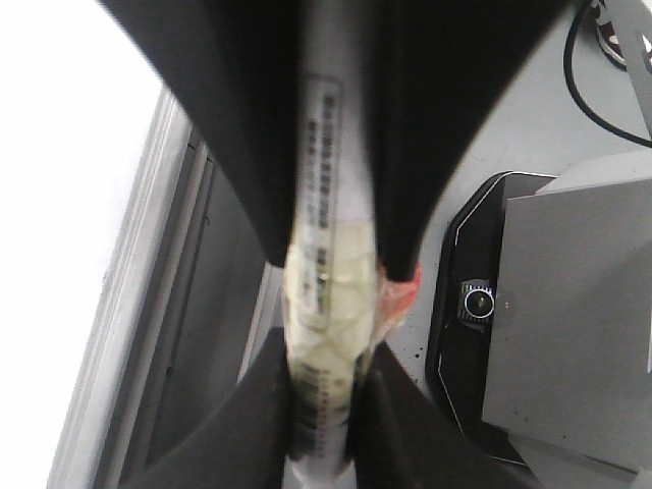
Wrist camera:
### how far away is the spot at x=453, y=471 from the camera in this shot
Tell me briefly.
The z-distance from the camera to the spot at x=453, y=471 is 65mm.

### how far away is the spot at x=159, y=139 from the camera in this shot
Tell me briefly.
The z-distance from the camera to the spot at x=159, y=139 is 269mm.

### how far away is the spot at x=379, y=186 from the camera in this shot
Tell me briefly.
The z-distance from the camera to the spot at x=379, y=186 is 76mm.

